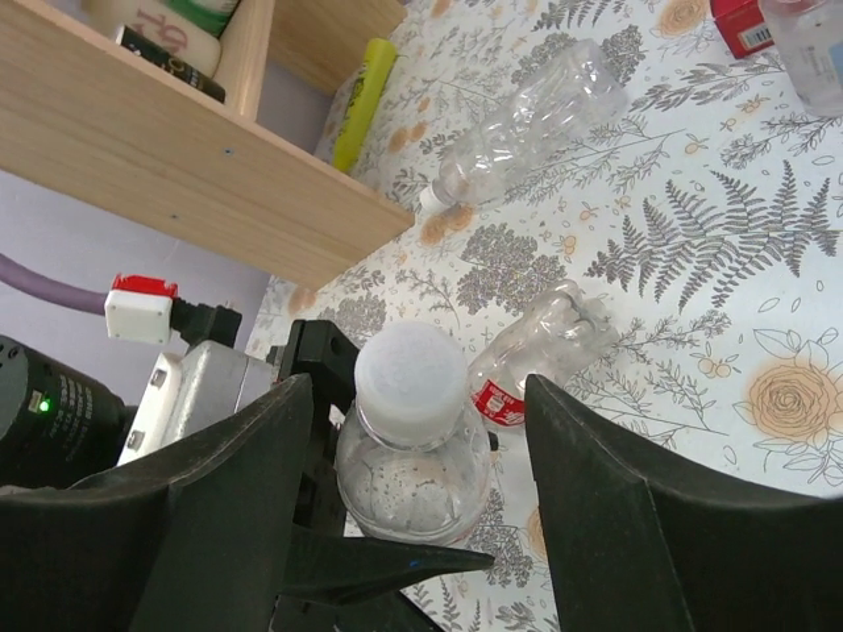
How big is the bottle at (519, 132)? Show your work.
Real size ≈ 20.2 cm
Opposite edges: (421, 202), (607, 71)
Apparent size = √((607 − 421)² + (202 − 71)²) = 228 px
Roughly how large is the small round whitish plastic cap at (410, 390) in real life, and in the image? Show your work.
Real size ≈ 3.5 cm
Opposite edges: (410, 323), (410, 445)
Apparent size = 445 − 323 = 122 px
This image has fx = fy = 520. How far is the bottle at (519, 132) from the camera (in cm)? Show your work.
Distance from the camera = focal length × real size / apparent size = 520 × 20.2 / 228 = 46.1 cm
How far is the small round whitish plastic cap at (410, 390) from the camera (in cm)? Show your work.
Distance from the camera = focal length × real size / apparent size = 520 × 3.5 / 122 = 14.9 cm
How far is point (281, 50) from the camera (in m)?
0.80
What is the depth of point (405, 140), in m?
0.66
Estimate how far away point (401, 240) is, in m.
0.60
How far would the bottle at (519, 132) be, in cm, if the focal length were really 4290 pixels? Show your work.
Distance from the camera = focal length × real size / apparent size = 4290 × 20.2 / 228 = 380.1 cm
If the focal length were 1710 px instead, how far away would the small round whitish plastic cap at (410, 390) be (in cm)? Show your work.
Distance from the camera = focal length × real size / apparent size = 1710 × 3.5 / 122 = 49.1 cm
